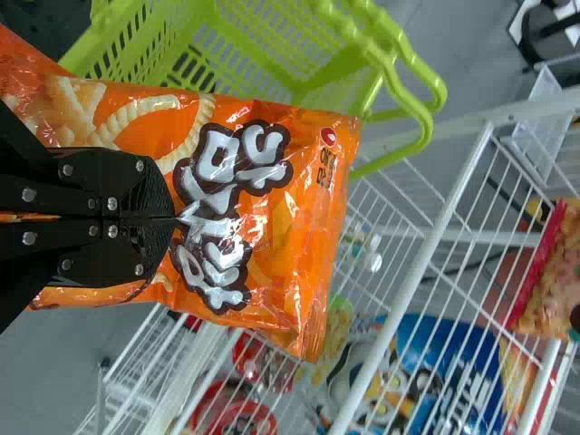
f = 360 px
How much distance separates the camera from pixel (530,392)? approximately 16 inches
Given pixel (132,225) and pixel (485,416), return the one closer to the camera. pixel (132,225)
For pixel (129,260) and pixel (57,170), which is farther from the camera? pixel (129,260)
